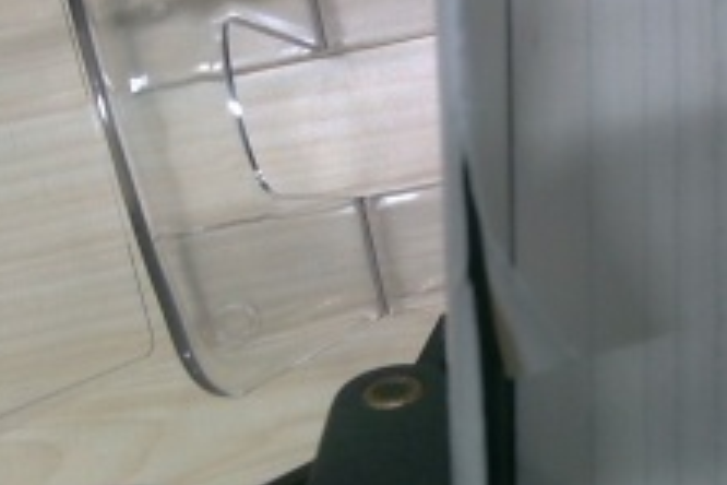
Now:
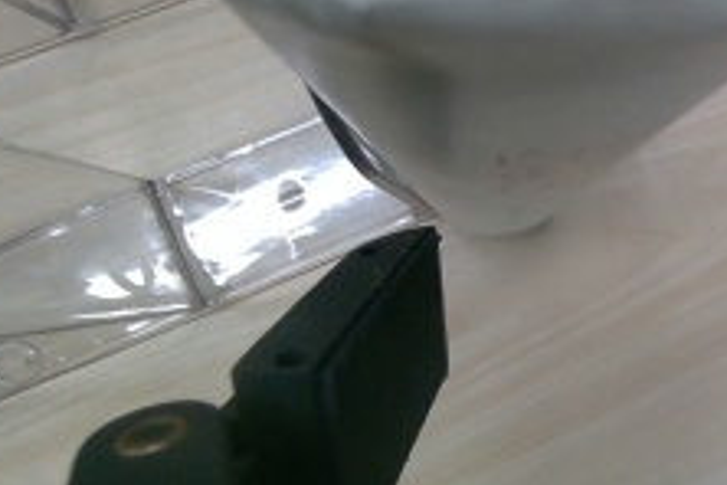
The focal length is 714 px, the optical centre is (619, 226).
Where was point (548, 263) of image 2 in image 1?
hidden
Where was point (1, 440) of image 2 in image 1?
[220, 376]
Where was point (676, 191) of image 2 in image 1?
out of view
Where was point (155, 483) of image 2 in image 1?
on the gripper
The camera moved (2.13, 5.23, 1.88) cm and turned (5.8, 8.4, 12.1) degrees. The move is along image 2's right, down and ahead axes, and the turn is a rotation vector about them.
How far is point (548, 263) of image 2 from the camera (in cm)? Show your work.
Same point in image 1: hidden, so can't triangulate
Depth by eye ≈ 25.5 cm
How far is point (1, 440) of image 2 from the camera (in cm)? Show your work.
Same point in image 1: (220, 376)
Lens distortion: too large to triangulate
Depth by eye ≈ 22.6 cm
